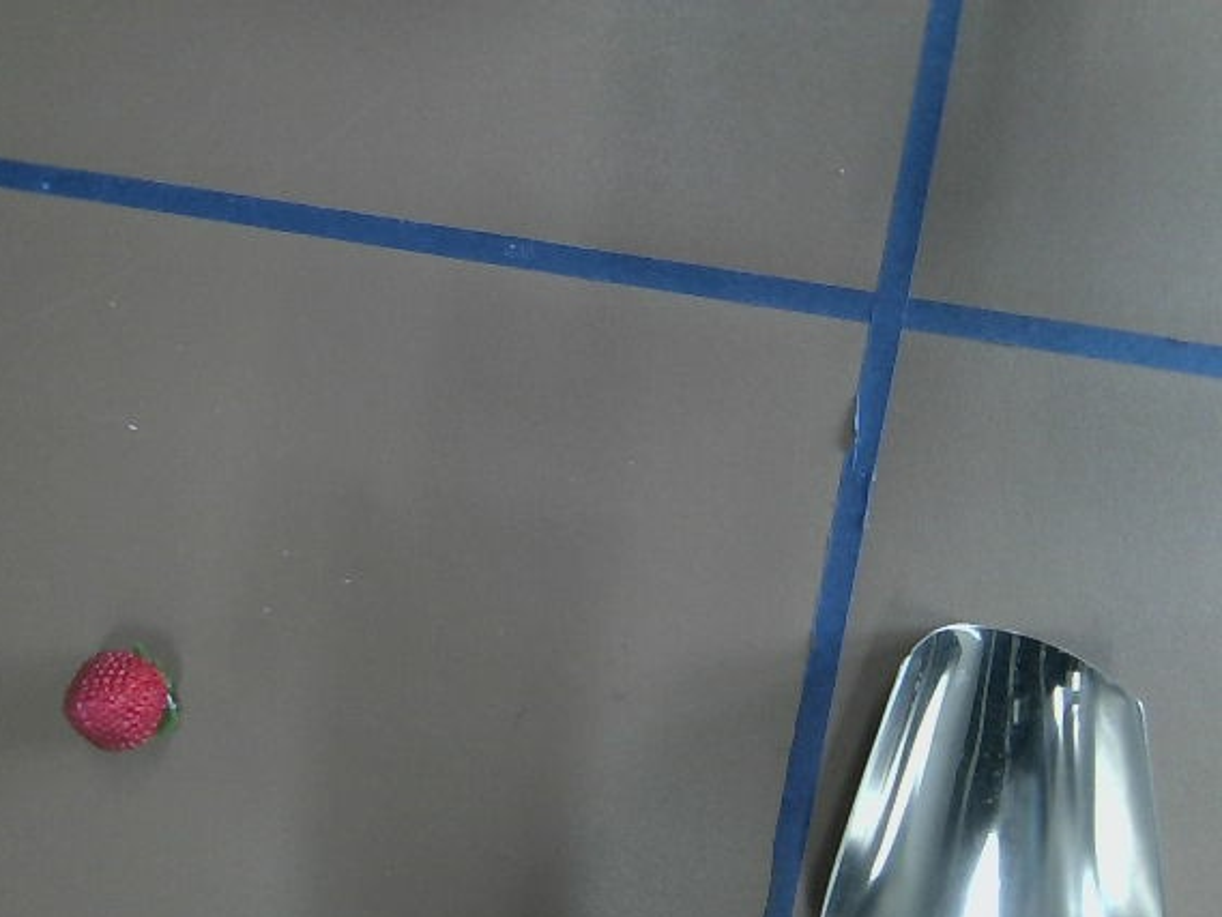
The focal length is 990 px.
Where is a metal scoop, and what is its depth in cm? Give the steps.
Pixel: (995, 892)
Endpoints: (847, 827), (1154, 827)
Span in the image = 1154 - 847 = 307 px
Actual span ≈ 9.0 cm
Depth = focal length * actual span / span in the image = 990 * 9.0 / 307 = 29.0 cm
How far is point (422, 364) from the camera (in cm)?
33.1
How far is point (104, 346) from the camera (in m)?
0.342
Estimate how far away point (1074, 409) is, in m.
0.312
